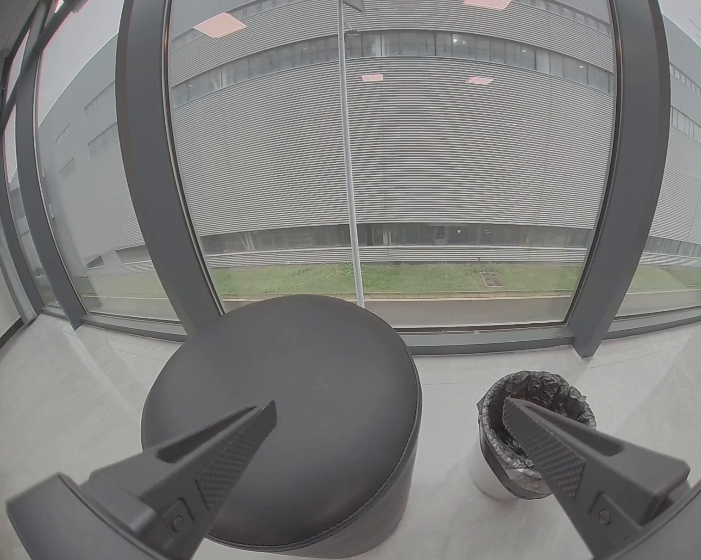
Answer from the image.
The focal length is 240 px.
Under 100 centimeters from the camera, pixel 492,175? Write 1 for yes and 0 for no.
1

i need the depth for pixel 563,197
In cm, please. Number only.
53.5

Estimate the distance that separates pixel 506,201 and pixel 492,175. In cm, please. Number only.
8.9

